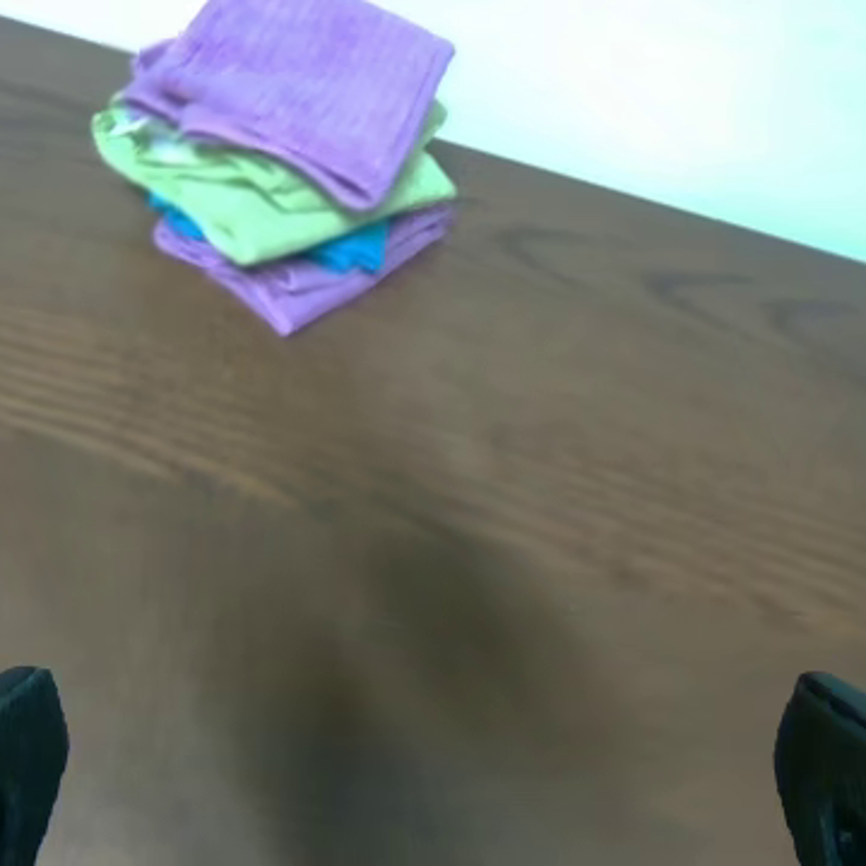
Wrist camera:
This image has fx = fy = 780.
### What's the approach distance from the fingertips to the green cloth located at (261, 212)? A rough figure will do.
341 millimeters more.

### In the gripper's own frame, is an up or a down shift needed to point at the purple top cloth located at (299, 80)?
It's up in the gripper's frame.

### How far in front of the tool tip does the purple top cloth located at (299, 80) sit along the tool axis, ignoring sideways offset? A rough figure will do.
Around 368 millimeters forward.

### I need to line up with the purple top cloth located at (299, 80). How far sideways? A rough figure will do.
Best guess: 59 millimeters to the left.

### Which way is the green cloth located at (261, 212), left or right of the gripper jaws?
left

